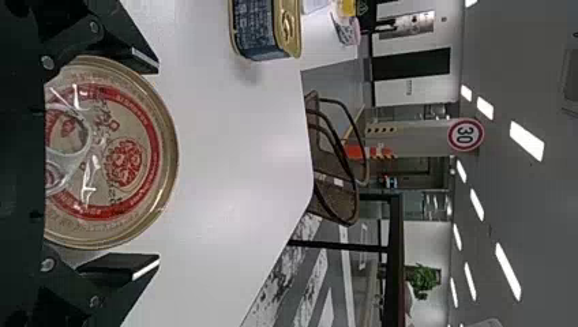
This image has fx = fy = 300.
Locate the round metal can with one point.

column 139, row 160

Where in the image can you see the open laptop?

Not in this picture.

